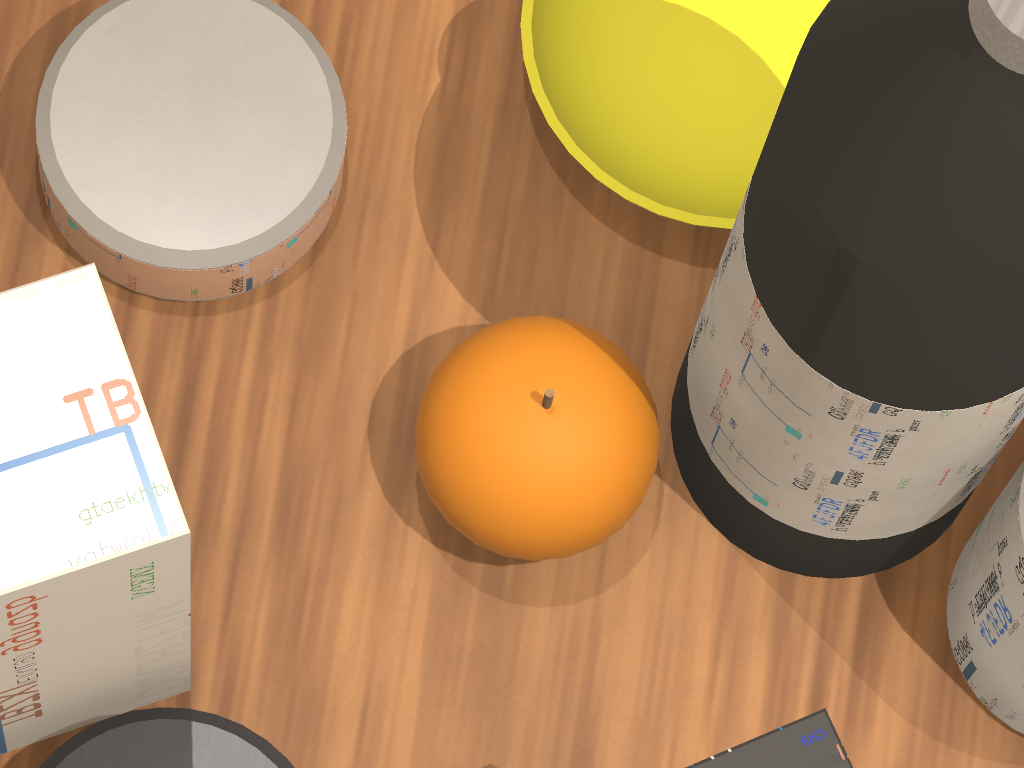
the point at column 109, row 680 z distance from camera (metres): 1.040
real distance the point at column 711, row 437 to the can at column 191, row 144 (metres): 0.164
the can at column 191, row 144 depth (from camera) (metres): 1.094
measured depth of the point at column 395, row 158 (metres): 1.134
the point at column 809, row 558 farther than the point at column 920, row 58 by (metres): 0.233
